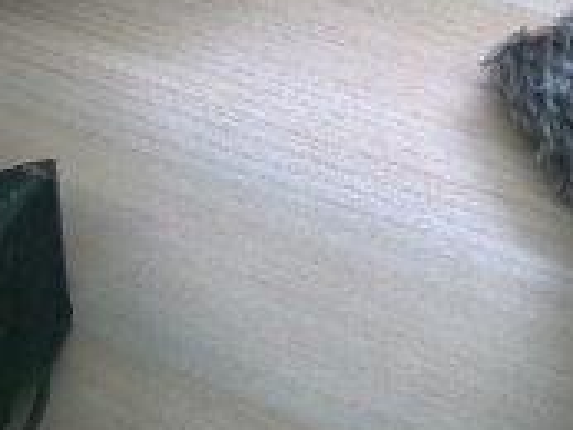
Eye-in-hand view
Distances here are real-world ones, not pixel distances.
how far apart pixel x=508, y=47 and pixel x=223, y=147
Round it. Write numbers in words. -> five centimetres
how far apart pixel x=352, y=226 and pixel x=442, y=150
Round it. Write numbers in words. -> two centimetres
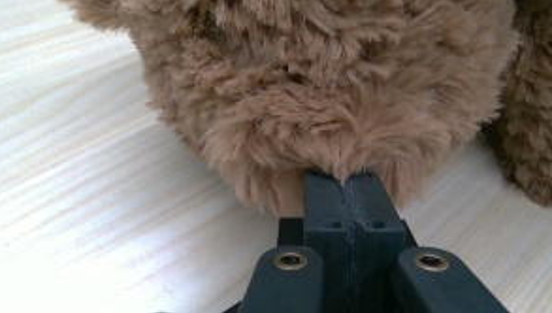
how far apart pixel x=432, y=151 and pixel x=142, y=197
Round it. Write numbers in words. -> twelve centimetres
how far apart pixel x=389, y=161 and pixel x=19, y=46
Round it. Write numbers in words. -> twenty-three centimetres
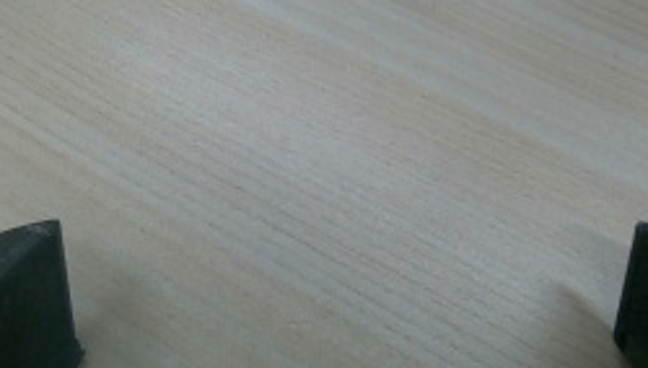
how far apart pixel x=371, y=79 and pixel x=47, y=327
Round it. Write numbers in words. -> eight centimetres
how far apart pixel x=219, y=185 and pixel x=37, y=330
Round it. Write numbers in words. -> five centimetres
